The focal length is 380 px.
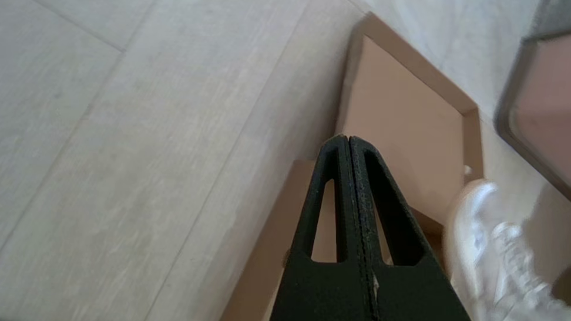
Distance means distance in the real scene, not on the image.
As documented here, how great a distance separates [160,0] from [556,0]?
1016 millimetres

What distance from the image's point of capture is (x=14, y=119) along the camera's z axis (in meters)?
0.495

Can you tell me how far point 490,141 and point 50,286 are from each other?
35.63 inches

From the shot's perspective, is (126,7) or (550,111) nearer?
(126,7)

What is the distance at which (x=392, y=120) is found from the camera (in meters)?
0.662

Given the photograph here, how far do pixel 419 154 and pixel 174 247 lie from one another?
1.466 feet

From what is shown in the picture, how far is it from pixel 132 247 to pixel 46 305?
4.74 inches

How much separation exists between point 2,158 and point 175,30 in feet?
0.911

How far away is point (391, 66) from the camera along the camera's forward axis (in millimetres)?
716

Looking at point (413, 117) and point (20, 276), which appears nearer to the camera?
point (20, 276)

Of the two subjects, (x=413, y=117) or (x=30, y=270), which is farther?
(x=413, y=117)

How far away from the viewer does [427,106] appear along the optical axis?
0.750 metres

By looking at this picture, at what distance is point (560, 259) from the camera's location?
3.424 feet

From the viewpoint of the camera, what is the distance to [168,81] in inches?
22.50

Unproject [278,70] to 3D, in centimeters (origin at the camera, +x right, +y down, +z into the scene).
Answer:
(-1.1, -15.2, 64.5)

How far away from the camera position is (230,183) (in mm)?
614

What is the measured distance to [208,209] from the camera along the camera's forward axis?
1.969 ft

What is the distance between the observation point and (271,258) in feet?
1.857

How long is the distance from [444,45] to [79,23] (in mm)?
688

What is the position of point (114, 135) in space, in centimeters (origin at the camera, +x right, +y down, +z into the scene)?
(-23.4, -3.5, 54.3)

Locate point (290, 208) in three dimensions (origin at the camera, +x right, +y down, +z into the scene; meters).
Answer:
(0.009, 0.073, 0.592)
